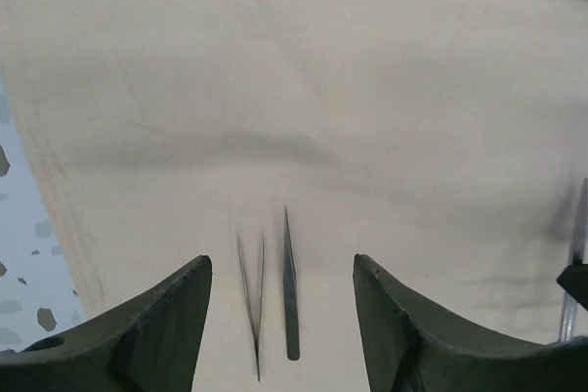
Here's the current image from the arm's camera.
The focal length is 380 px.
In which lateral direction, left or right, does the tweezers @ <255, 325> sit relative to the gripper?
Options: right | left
left
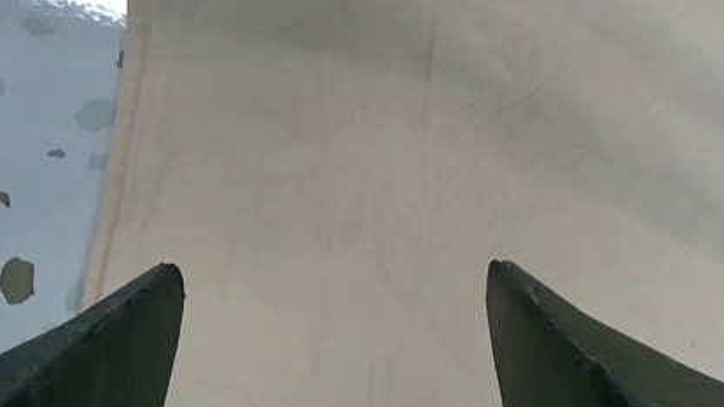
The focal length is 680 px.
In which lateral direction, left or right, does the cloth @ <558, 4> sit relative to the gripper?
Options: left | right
right
